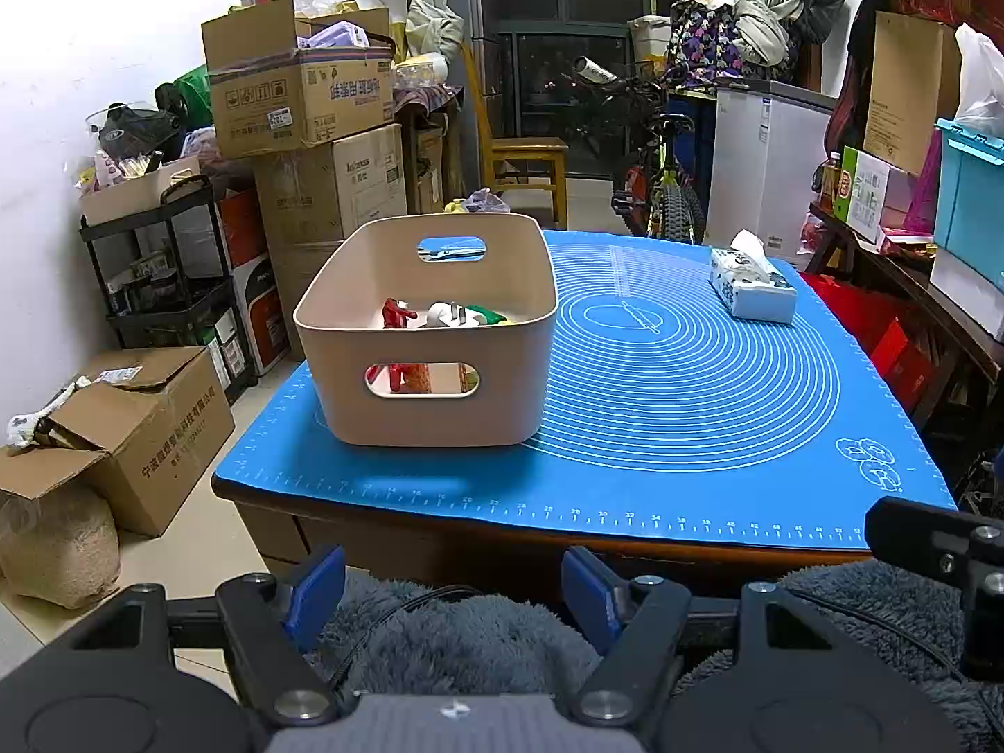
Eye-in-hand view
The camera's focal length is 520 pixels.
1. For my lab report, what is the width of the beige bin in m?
The estimated width of the beige bin is 0.180 meters.
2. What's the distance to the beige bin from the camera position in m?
The beige bin appears at a camera distance of 0.352 meters.
